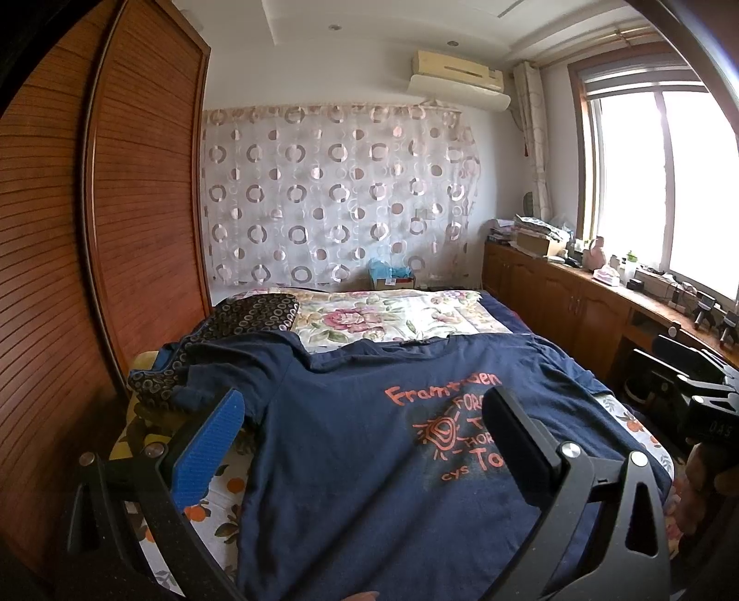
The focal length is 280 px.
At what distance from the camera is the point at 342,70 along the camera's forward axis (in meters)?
1.595

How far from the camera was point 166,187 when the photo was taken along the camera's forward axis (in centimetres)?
79.0

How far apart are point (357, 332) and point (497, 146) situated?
2039 millimetres

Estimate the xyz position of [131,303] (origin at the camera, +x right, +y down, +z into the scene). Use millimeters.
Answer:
(-674, -27, 637)

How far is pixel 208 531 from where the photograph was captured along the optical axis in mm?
171

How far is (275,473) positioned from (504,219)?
2.529m

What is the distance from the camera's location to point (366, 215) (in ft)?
6.705

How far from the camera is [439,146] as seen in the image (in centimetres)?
188.8

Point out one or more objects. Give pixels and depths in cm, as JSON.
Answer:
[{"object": "circle-patterned curtain", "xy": [333, 199], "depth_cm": 197.1}, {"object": "navy T-shirt", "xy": [360, 463], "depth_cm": 26.9}, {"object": "wooden wardrobe", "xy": [139, 208], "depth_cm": 64.6}, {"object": "dark patterned cloth", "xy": [250, 319], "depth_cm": 42.6}, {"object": "floral bedspread", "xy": [393, 315], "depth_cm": 130.9}]

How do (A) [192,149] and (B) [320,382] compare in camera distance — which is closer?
(B) [320,382]

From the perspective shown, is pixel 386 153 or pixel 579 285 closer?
pixel 579 285

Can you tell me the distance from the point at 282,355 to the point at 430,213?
2.003m

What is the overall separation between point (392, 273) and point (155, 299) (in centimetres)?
162.3

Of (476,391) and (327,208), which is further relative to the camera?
(327,208)

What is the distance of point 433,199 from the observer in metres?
2.041

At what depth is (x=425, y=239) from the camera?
215.5 cm

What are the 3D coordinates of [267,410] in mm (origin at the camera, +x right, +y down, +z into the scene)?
(-105, 108, 293)

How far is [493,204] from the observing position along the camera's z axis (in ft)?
6.920
